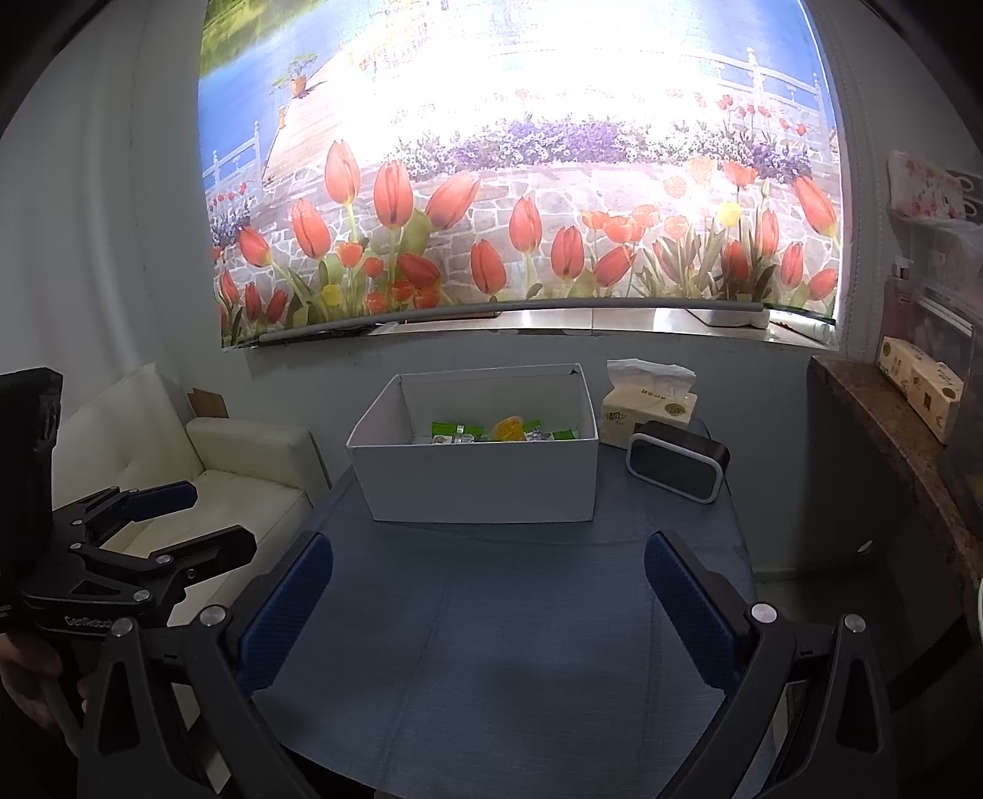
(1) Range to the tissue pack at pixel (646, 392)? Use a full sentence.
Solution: From where the picture was taken, the tissue pack at pixel (646, 392) is about 52.2 cm away.
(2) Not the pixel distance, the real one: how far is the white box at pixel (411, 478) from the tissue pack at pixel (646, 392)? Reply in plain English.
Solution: Straight-line distance, the white box at pixel (411, 478) to the tissue pack at pixel (646, 392): 35.5 cm.
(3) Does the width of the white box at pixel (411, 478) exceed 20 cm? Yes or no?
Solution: Yes.
